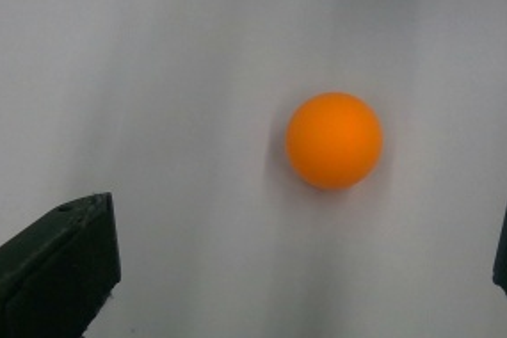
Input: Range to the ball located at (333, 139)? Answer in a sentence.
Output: The estimated depth of the ball located at (333, 139) from the camera is 15cm.
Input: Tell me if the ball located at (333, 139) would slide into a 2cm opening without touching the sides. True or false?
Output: false
